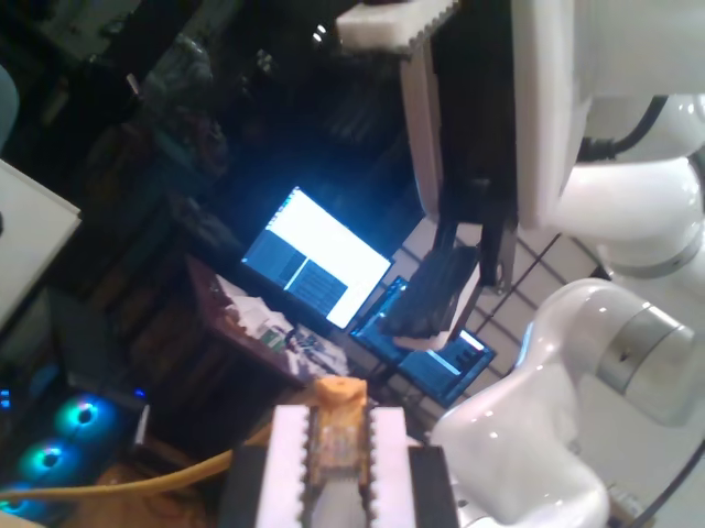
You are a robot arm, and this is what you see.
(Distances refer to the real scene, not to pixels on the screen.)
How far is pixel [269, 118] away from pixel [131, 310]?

4 feet.

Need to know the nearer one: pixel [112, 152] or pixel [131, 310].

Pixel [131, 310].

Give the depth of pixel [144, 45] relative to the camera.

9 feet.

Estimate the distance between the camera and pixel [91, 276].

9 feet.

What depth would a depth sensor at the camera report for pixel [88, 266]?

9 feet.

